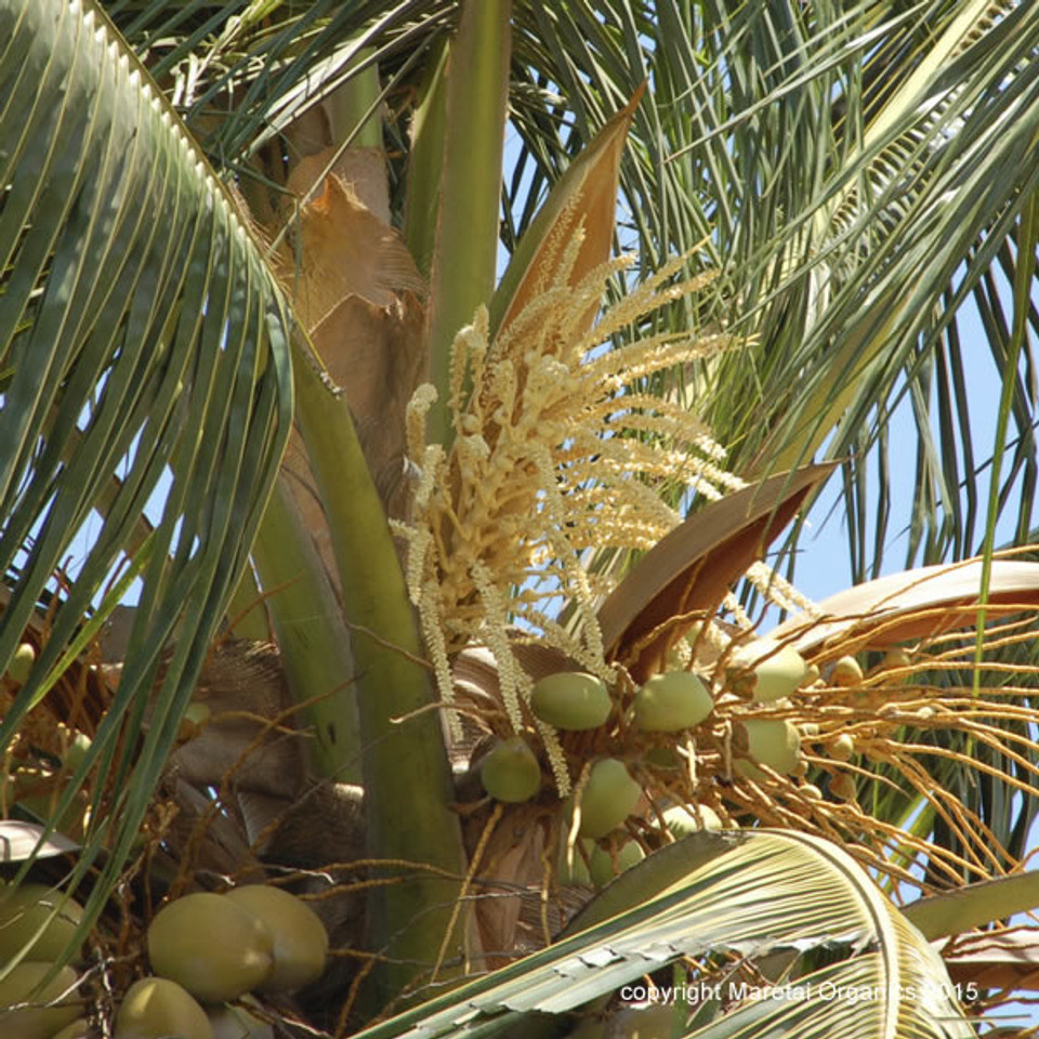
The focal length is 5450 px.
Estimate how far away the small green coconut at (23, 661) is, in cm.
713.3
